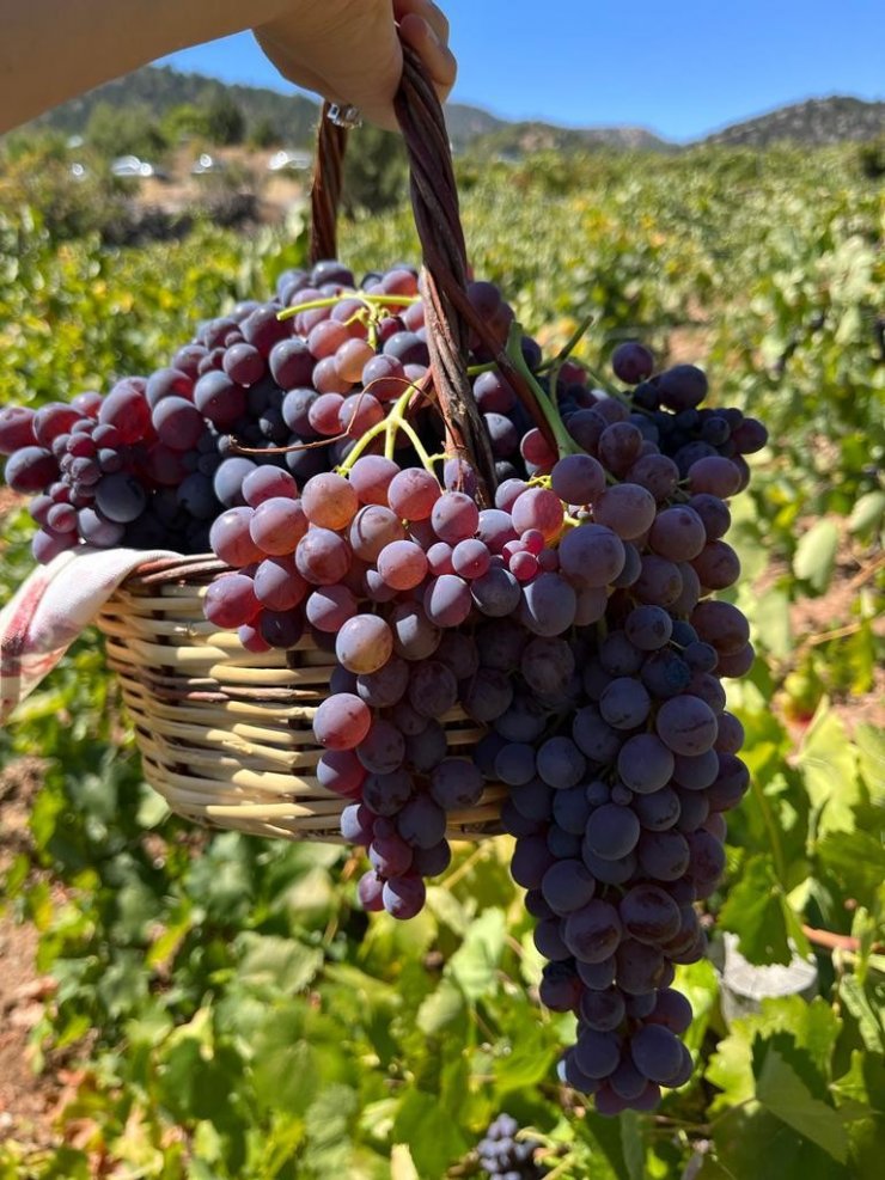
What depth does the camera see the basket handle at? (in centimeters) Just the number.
51.5
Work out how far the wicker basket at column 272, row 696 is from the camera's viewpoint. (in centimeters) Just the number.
52.3
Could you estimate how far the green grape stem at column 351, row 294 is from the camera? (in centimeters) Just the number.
60.4
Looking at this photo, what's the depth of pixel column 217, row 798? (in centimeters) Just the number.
55.6
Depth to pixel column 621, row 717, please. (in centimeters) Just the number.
48.4
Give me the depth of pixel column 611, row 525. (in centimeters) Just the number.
48.6
